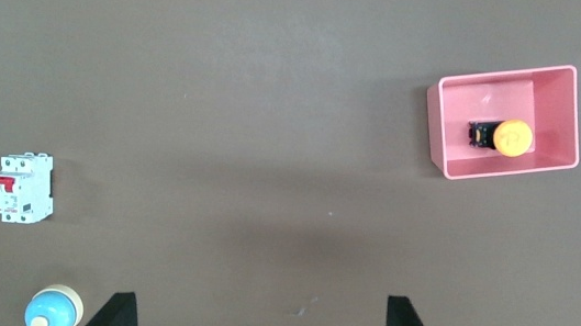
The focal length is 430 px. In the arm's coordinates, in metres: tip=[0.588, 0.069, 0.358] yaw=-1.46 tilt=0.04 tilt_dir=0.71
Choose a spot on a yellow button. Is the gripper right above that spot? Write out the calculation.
Yellow button: pixel (512, 134)
Going straight down, the gripper lands at: (289, 176)
Offset right in the image ~ 0.232 m
Offset up in the image ~ 0.053 m
Image right, in the arm's axes = (cos(yaw), sin(yaw)) = (cos(-1.46), sin(-1.46)) = (0.111, -0.994)
Image up, in the arm's axes = (-sin(yaw), cos(yaw)) = (0.994, 0.111)
Move = offset right * image right + offset up * image up = 0.232 * (0.111, -0.994) + 0.053 * (0.994, 0.111) = (0.078, -0.225) m
Goal = tip + move = (0.588, 0.069) + (0.078, -0.225) = (0.666, -0.156) m
Length of the move = sqrt(0.078**2 + (-0.225)**2) = 0.238 m
Lined up (within 0.02 m)? 0.238 >= 0.02, so no
